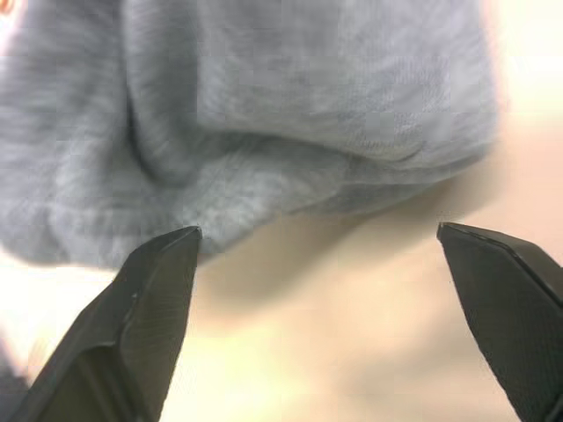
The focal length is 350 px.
distance from camera to the surface at [504, 244]? [centimetres] Format: JSON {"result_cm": 8.0}
The surface at [504, 244] from the surface at [518, 304], distance? [centimetres] Format: JSON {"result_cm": 1.4}
Need the farther of the surface at [488, 189] and the surface at [519, 256] from the camera. Format: JSON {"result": "surface at [488, 189]"}
depth check: the surface at [454, 243] vs the surface at [518, 304], which is farther
Format: JSON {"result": "surface at [454, 243]"}
Could you estimate how far the surface at [305, 186] is from the camera? [centimetres] Format: JSON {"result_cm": 9.9}
Where along the depth axis is the surface at [478, 311], counting from the camera? [centimetres] Format: JSON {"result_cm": 8.9}
What's the straight distance from the surface at [478, 311] over to the surface at [454, 243]? [centimetres] Format: JSON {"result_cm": 2.2}
